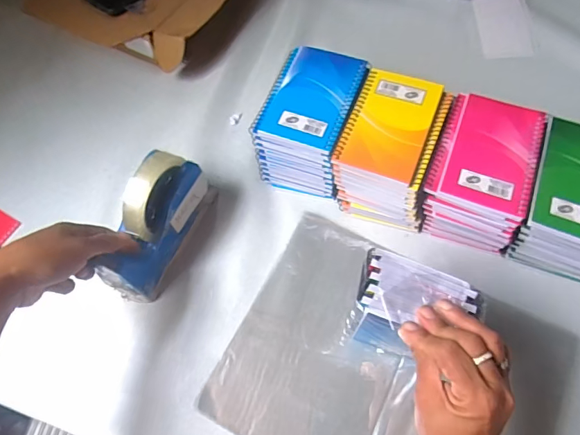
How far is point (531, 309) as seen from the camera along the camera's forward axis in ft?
1.532

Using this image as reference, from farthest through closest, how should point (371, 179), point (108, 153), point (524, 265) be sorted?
point (108, 153), point (524, 265), point (371, 179)

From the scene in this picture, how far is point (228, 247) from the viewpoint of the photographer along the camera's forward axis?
1.656 feet

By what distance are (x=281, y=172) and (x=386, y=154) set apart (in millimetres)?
138

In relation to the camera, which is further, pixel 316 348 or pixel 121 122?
pixel 121 122

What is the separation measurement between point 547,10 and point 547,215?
1.417ft

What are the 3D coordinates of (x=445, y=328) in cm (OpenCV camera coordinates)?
(11.6, 8.3, 31.1)

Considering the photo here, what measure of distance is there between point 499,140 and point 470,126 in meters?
0.031

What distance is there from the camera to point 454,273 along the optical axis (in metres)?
0.488

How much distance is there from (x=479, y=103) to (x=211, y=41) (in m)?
0.399

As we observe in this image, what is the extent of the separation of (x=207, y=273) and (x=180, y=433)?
17.0 centimetres

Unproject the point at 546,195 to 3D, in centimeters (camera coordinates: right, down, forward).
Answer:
(24.2, -2.1, 39.0)

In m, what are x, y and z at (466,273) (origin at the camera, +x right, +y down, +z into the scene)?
(0.208, 0.066, 0.487)

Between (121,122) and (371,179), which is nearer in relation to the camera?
(371,179)

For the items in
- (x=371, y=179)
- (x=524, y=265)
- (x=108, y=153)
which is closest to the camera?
(x=371, y=179)

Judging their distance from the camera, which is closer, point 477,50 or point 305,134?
point 305,134

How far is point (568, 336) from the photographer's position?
0.445 meters

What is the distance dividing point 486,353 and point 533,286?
0.760ft

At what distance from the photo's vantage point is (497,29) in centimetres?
62.6

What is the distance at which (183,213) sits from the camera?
18.73 inches

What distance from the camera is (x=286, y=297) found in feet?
1.553

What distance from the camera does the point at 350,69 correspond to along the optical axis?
47.1 cm

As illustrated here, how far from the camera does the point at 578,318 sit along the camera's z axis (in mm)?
450
